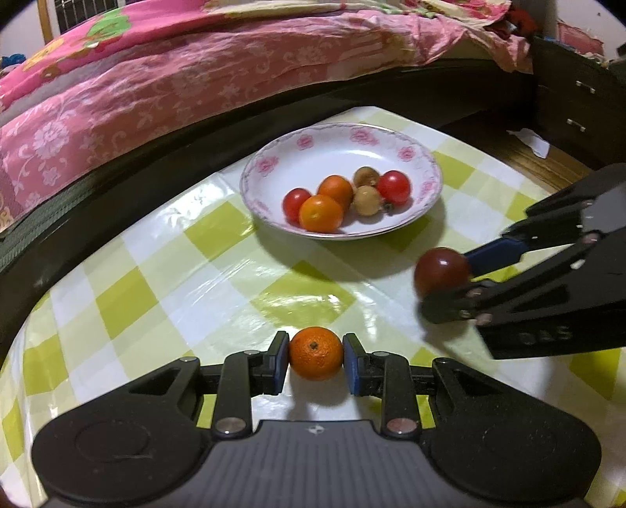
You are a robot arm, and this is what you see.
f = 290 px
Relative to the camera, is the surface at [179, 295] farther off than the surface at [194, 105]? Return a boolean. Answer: False
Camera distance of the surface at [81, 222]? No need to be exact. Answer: 235 mm.
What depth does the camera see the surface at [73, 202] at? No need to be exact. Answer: 230 mm.
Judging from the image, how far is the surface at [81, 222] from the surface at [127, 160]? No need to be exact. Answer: 84 mm.
